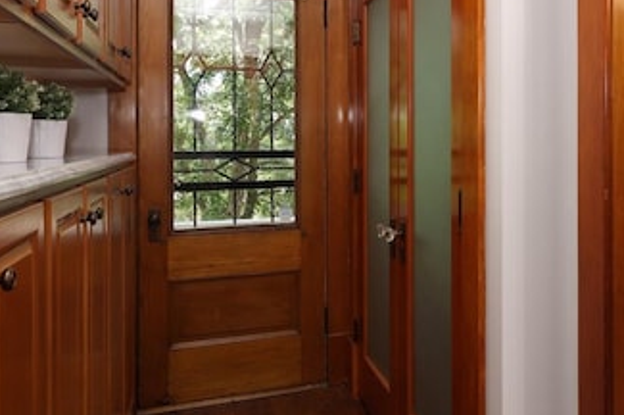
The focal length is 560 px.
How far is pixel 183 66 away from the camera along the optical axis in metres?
3.01

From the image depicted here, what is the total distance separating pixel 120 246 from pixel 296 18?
58.6 inches

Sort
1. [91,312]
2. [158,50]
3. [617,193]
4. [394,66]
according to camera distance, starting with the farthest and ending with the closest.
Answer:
[158,50] → [394,66] → [91,312] → [617,193]

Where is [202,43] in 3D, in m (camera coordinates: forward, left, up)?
(3.01, 0.54, 0.85)

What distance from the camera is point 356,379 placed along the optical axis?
10.0 ft

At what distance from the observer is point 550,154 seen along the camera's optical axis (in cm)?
149

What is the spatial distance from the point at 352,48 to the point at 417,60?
38.0 inches

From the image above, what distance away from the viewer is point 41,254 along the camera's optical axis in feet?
3.85

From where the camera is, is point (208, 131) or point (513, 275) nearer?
point (513, 275)

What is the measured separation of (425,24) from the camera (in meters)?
1.99

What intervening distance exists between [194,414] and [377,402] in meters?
0.92

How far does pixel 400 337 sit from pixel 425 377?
0.25m

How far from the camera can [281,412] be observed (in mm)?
2958

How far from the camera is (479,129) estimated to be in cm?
154

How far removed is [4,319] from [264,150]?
2199 mm

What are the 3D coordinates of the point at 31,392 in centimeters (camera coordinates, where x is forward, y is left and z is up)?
(112, 46, -31)

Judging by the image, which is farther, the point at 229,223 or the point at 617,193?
the point at 229,223

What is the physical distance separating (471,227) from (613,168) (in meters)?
0.44

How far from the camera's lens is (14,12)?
3.70 feet

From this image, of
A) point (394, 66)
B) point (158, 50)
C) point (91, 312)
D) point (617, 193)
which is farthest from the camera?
point (158, 50)

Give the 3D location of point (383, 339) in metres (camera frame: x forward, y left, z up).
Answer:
(2.66, -0.35, -0.61)

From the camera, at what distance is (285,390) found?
318 cm

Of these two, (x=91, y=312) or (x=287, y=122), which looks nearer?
(x=91, y=312)
